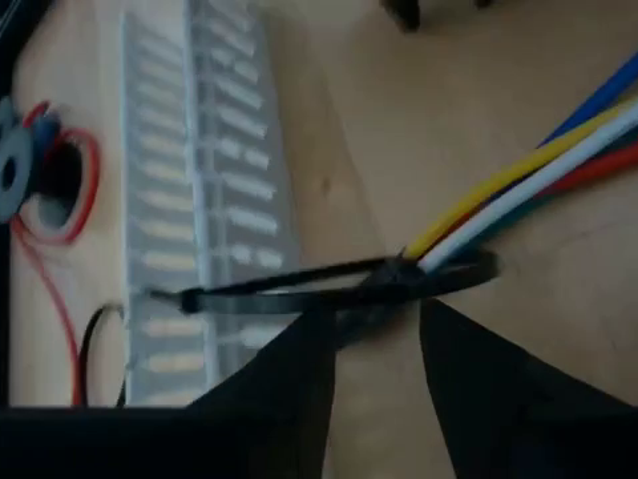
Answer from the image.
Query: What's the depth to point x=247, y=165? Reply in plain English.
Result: The range from the camera to point x=247, y=165 is 6.6in.
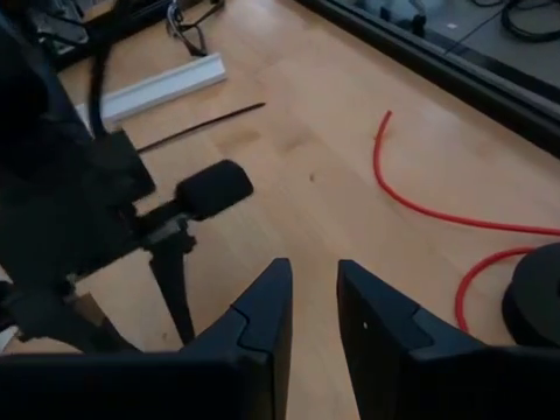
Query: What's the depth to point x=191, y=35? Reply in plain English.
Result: The range from the camera to point x=191, y=35 is 21.3in.
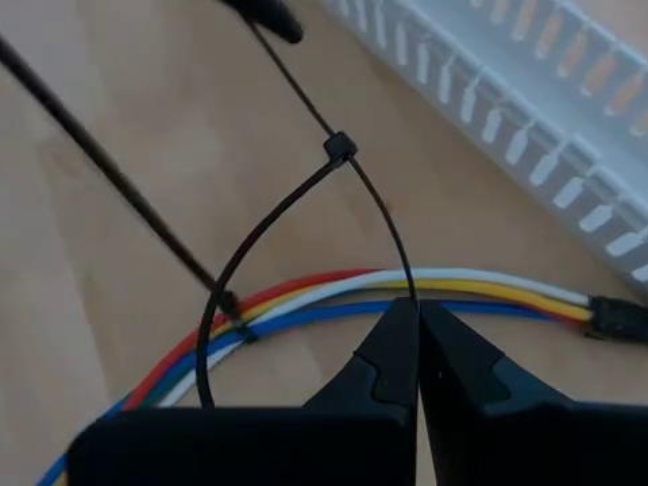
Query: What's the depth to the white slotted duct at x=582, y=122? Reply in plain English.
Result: The range from the camera to the white slotted duct at x=582, y=122 is 8.1in.
